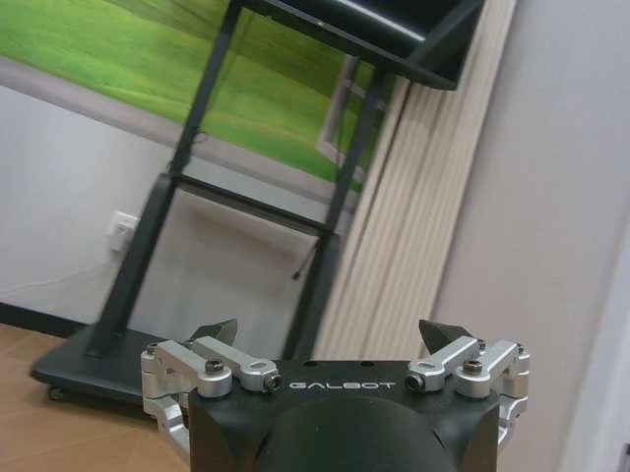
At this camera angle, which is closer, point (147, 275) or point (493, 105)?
point (147, 275)

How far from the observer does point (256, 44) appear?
1.34m

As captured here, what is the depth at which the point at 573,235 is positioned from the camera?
0.96 metres

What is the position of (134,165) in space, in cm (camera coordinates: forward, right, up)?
(125.6, -57.6, 23.7)

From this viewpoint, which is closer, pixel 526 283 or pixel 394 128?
pixel 526 283

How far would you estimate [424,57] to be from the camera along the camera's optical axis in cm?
121.5

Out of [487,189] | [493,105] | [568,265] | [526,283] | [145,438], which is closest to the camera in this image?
[145,438]

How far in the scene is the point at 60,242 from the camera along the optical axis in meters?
1.21

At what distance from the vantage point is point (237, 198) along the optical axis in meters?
1.04

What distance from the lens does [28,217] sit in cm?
118.5

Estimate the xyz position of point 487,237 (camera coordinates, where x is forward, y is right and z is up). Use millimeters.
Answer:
(1250, 575, 2)

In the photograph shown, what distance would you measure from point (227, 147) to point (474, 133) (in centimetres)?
88.6

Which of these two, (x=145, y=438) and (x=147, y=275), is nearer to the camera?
(x=145, y=438)

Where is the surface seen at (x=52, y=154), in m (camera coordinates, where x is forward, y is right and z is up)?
(1.197, -0.808, 0.261)

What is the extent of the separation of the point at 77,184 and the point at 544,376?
4.677 feet

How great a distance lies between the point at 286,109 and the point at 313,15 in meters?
0.33

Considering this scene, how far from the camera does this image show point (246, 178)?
134.3 cm

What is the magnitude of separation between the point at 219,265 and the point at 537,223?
99.4 cm

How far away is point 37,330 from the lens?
3.898 ft

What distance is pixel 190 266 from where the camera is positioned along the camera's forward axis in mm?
1303

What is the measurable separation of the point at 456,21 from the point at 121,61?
42.84 inches

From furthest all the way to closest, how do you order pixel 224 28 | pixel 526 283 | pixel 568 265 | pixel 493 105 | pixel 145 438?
pixel 493 105, pixel 224 28, pixel 526 283, pixel 568 265, pixel 145 438

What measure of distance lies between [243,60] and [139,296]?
0.86 m
